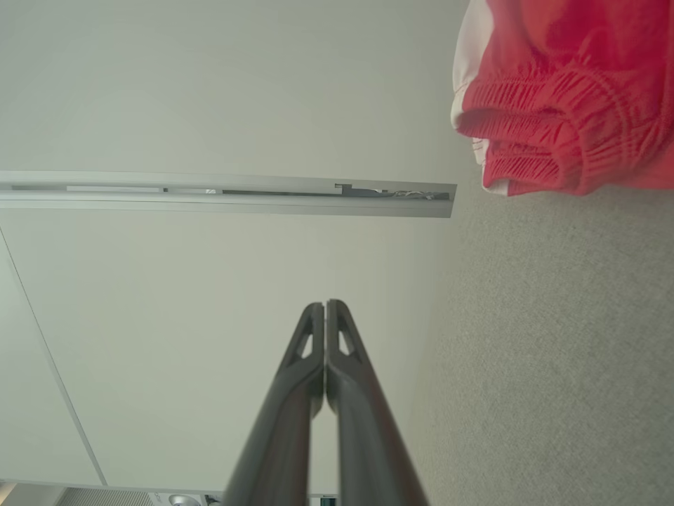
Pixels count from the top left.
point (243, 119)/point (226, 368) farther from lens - point (226, 368)
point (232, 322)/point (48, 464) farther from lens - point (48, 464)
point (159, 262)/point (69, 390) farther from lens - point (69, 390)
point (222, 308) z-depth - 0.829 metres
